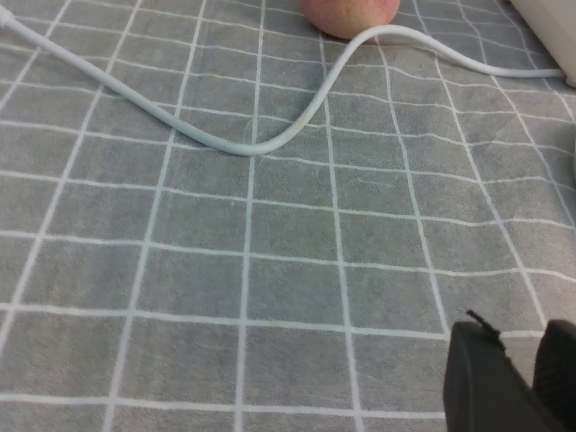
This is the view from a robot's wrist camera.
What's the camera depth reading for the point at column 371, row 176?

About 31.2 cm

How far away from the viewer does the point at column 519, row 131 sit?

About 36.9 cm

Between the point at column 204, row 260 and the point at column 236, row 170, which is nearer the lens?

The point at column 204, row 260

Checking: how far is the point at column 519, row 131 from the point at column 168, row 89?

About 23.5 cm

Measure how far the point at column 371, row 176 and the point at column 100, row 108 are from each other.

About 16.0 cm

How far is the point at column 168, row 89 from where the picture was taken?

About 33.8 cm

